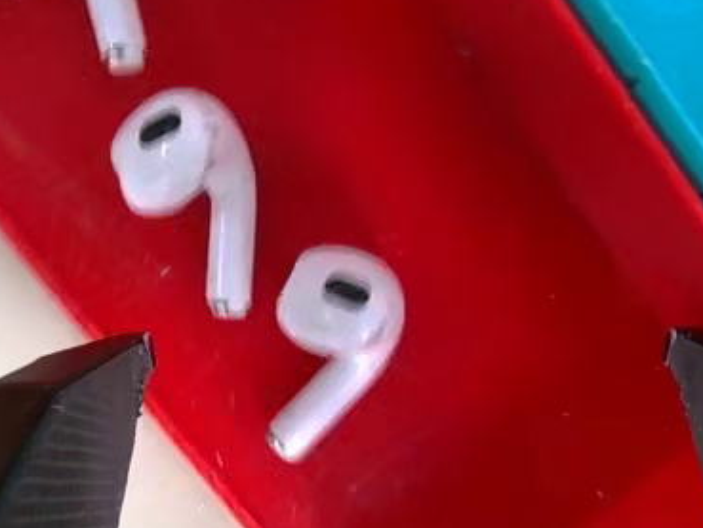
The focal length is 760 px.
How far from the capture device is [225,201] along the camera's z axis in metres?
0.16

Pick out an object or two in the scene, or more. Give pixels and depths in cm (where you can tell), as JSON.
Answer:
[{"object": "tray", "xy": [522, 330]}, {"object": "earbuds", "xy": [330, 324], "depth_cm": 15.5}]

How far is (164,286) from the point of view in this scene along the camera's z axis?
0.17 m

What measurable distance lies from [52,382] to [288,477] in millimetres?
103

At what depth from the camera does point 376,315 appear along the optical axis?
0.507 ft

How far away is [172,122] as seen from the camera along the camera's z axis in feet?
0.50

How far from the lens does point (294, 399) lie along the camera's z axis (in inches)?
6.52

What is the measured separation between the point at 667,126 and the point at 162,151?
0.309 feet

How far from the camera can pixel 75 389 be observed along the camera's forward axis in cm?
7.7

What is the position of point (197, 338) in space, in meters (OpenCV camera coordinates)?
(-0.034, 0.017, 0.169)

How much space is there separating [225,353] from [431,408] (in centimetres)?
4.9

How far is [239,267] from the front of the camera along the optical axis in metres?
0.16

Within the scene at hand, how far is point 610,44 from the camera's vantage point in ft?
0.39

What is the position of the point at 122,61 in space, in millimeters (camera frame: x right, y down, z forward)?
(-48, -42, 161)

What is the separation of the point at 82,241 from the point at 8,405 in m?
0.10
